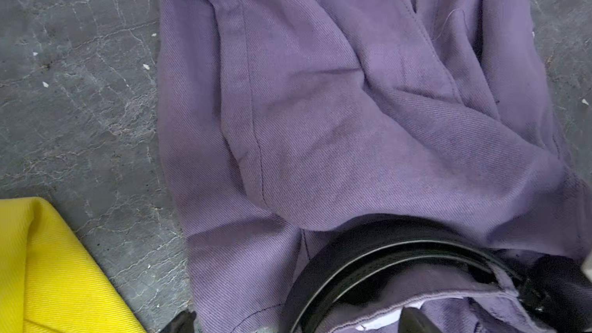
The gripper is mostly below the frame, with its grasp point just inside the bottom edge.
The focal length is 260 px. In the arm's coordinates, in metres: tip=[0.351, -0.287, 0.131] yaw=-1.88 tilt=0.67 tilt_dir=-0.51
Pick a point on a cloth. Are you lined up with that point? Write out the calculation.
Cloth: at (353, 87)
Spot straight below the gripper: (280, 282)
Error right in the picture ≈ 0.047 m
Error up in the picture ≈ 0.123 m
Picture right, in the arm's axes = (cos(yaw), sin(yaw)) = (cos(-1.88), sin(-1.88)) = (-0.304, -0.953)
Picture up, in the arm's axes = (-sin(yaw), cos(yaw)) = (0.953, -0.304)
Move = error right · picture right + error up · picture up = 0.047 · (-0.304, -0.953) + 0.123 · (0.953, -0.304) = (0.103, -0.082) m
Goal = tip + move = (0.351, -0.287) + (0.103, -0.082) = (0.454, -0.369) m
Length of the move = √(0.103² + (-0.082)²) = 0.132 m
Lined up (within 0.02 m)? 0.132 ≥ 0.02, so no
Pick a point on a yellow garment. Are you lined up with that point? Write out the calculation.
Yellow garment: at (31, 329)
Spot straight below the gripper: (280, 282)
Error right in the picture ≈ -0.164 m
Error up in the picture ≈ -0.026 m
Picture right, in the arm's axes = (cos(yaw), sin(yaw)) = (cos(-1.88), sin(-1.88)) = (-0.304, -0.953)
Picture up, in the arm's axes = (-sin(yaw), cos(yaw)) = (0.953, -0.304)
Move = error right · picture right + error up · picture up = -0.164 · (-0.304, -0.953) + (-0.026) · (0.953, -0.304) = (0.025, 0.164) m
Goal = tip + move = (0.351, -0.287) + (0.025, 0.164) = (0.376, -0.123) m
Length of the move = √(0.025² + 0.164²) = 0.166 m
Lined up (within 0.02 m)? 0.166 ≥ 0.02, so no
